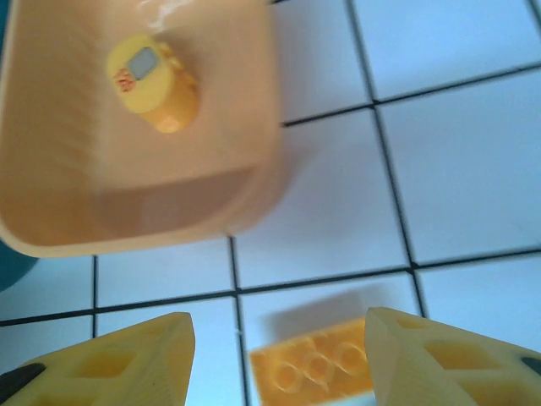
Let me check the distance from the orange brick at (x=311, y=372) to the yellow round lego at (x=152, y=80). Tell me briefly. Answer: About 18.8 cm.
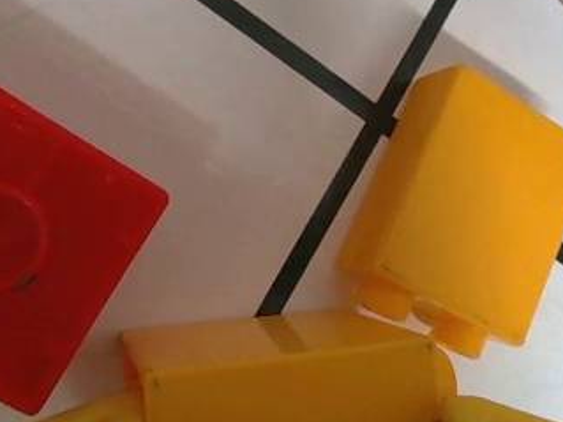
Let me check the distance from pixel (x=337, y=269) to the yellow-orange lego at (x=285, y=357). Tell me briefly. Answer: About 3.7 cm.
